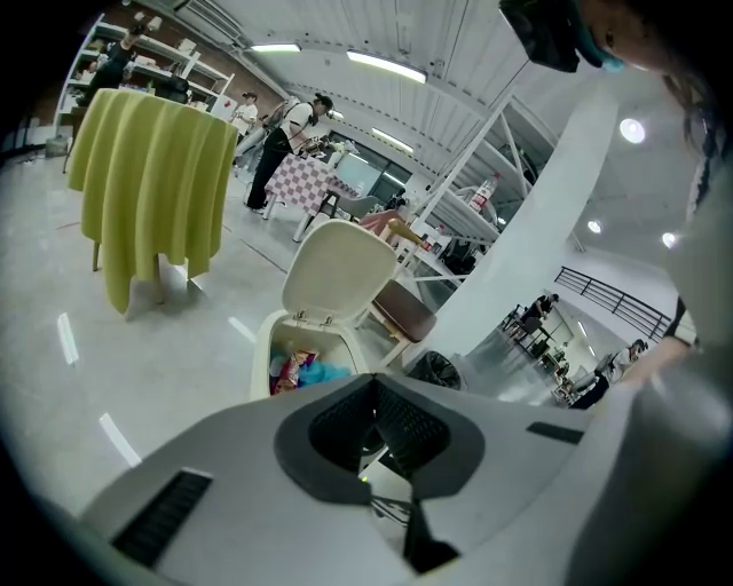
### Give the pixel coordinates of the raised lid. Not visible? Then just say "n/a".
(340, 271)

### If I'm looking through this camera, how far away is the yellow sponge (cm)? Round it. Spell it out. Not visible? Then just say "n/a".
n/a

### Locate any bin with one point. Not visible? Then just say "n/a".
(265, 350)

